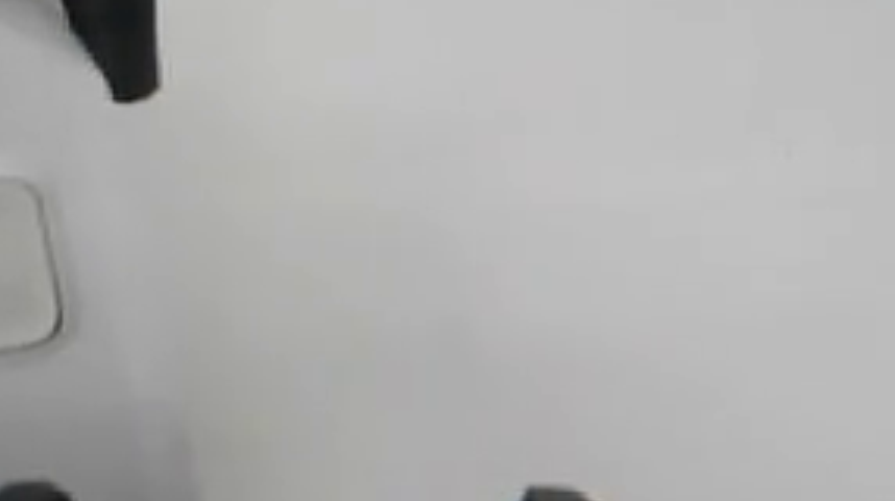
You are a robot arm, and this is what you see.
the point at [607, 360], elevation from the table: 0cm.
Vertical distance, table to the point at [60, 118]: 3cm.
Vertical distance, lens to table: 17cm.
